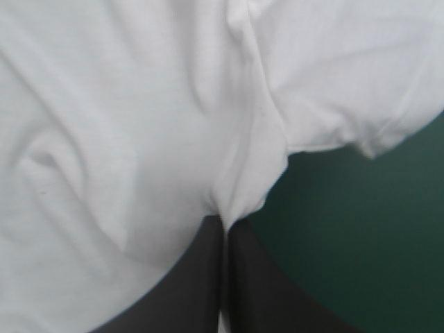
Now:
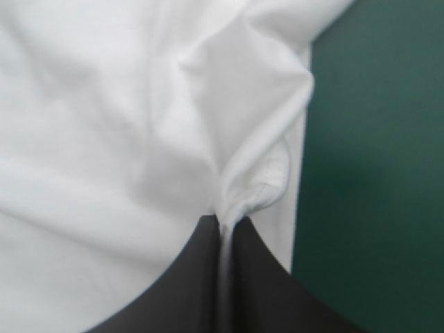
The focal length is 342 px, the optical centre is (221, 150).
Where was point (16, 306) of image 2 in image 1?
out of view
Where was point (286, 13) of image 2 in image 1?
out of view
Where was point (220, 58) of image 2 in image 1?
out of view
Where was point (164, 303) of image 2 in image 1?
on the gripper
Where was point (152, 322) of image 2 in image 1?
on the gripper
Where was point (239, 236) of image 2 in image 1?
on the gripper
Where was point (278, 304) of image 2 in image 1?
on the gripper
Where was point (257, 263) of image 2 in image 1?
on the gripper
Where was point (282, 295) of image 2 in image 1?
on the gripper
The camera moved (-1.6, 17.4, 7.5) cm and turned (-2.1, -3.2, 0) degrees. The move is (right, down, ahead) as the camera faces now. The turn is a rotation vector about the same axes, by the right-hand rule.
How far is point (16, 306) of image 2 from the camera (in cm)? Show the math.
Same point in image 1: out of view, so can't triangulate
Depth by eye ~ 20.1 cm
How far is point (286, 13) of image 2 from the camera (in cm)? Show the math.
Same point in image 1: out of view, so can't triangulate
Depth by eye ~ 14.3 cm
